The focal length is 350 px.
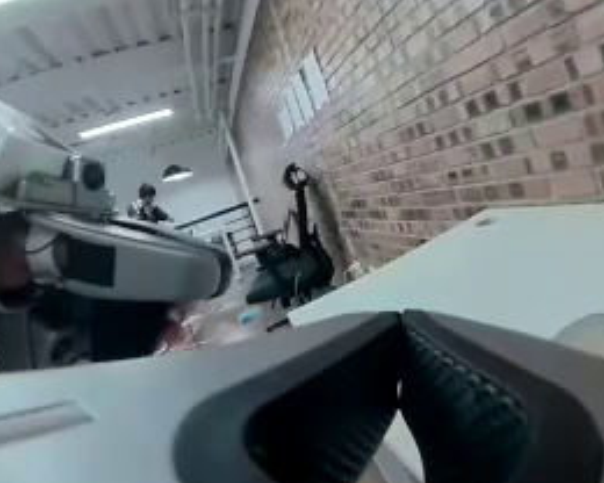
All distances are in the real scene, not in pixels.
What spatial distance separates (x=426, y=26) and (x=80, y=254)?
97.0 centimetres

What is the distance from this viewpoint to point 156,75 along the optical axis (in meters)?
3.865

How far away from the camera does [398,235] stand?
4.989 feet

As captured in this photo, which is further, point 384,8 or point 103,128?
point 103,128

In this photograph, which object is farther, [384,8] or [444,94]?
[384,8]

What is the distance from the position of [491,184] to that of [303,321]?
591mm

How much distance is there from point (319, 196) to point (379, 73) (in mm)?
1367

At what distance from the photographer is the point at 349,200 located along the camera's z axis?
192.6 centimetres

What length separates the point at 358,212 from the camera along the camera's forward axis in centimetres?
186.7

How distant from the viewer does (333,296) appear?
0.771 metres

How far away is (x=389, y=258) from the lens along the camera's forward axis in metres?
1.722

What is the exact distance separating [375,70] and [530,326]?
1.076m

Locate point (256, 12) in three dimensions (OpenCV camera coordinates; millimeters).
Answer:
(-445, -1745, 2438)

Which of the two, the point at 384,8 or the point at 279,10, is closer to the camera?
the point at 384,8

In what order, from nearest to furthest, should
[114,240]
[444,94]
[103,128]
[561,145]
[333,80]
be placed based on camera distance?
[114,240], [561,145], [444,94], [333,80], [103,128]

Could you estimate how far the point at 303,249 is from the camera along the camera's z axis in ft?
8.023

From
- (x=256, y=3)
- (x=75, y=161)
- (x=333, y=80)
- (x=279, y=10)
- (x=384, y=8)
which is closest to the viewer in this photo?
(x=75, y=161)

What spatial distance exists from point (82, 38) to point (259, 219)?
2.770 m

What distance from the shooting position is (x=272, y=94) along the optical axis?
2.729 meters

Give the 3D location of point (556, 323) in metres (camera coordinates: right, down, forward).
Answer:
(0.278, 0.111, 0.343)

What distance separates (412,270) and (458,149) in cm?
42.6

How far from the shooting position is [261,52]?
2.687 meters

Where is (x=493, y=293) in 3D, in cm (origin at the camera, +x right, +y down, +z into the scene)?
(27.3, 8.9, 47.7)
